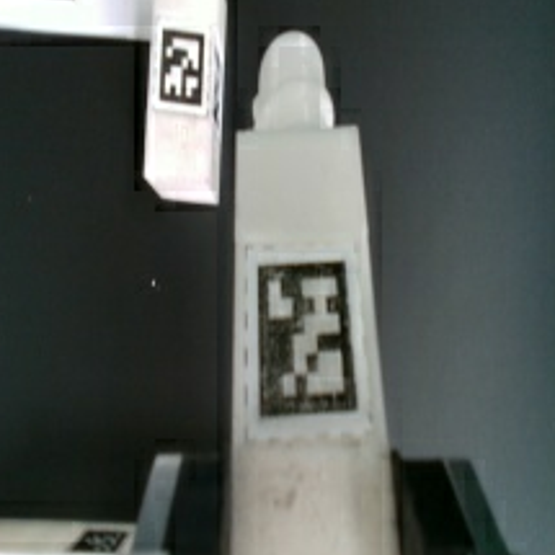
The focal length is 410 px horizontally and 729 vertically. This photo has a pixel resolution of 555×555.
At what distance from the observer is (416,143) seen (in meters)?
0.22

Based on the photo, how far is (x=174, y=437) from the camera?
20.9 cm

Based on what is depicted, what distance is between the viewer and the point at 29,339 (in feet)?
0.70

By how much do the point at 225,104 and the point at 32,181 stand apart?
103mm

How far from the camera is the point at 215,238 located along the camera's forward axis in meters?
0.22

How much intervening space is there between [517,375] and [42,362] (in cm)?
24.9

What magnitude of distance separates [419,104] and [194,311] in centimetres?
13.5

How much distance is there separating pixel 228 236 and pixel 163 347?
4.6cm

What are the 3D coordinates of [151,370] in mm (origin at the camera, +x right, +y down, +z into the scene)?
(-65, 27, 211)

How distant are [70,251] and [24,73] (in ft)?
0.19

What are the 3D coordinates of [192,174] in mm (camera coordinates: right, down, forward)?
(-38, -26, 184)

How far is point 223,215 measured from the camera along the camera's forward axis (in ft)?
0.71

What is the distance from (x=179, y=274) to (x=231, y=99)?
5.9cm

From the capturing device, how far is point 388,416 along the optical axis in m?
0.21

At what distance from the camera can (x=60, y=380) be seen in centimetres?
21.2

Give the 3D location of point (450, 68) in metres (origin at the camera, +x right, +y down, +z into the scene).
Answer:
(0.094, -0.064, 0.220)

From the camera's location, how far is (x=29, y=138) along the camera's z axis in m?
0.21

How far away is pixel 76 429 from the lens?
0.692 ft
